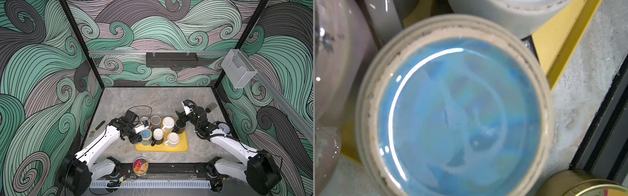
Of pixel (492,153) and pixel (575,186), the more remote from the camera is pixel (575,186).
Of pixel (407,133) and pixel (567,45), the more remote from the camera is pixel (567,45).
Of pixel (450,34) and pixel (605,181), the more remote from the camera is pixel (605,181).
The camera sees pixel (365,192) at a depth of 0.172 m.
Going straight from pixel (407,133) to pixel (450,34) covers 0.039 m.
